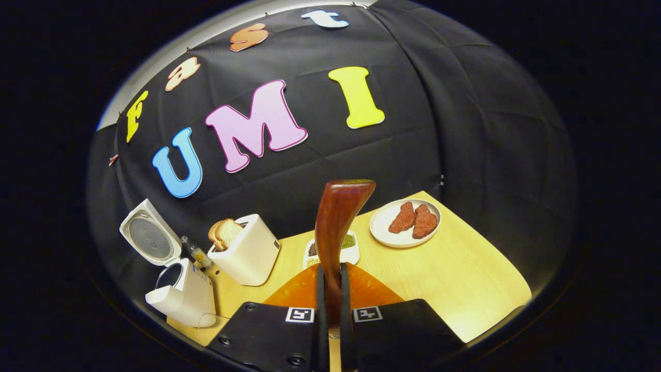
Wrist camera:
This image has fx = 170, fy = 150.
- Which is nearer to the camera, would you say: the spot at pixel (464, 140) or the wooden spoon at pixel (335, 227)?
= wooden spoon at pixel (335, 227)
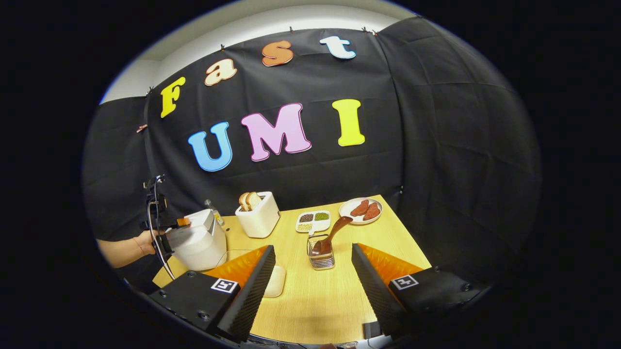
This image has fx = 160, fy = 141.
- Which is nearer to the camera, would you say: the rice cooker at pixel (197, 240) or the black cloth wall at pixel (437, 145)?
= rice cooker
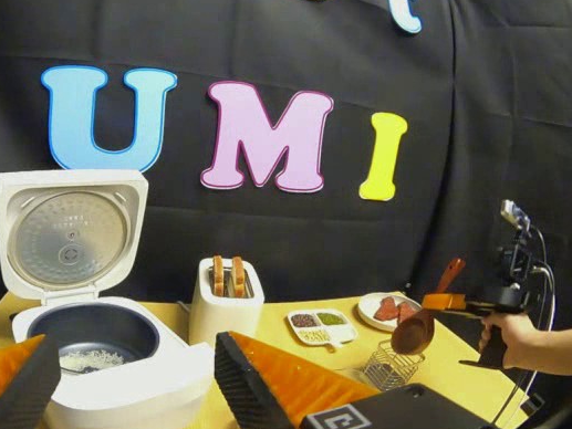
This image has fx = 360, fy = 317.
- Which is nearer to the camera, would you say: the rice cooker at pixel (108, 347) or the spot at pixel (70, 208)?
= spot at pixel (70, 208)
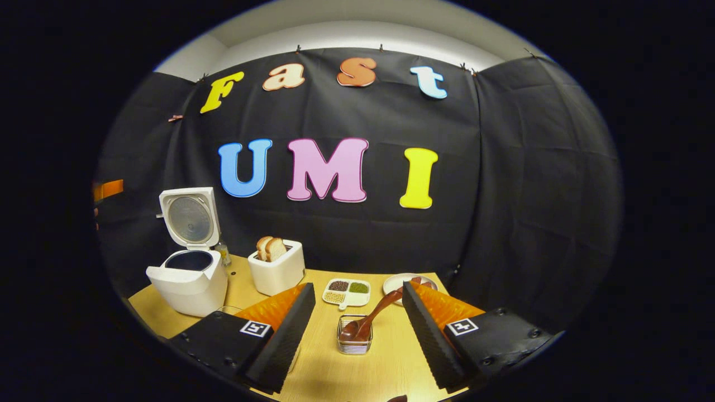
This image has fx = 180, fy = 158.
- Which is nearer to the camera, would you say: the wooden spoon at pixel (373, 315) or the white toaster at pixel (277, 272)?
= wooden spoon
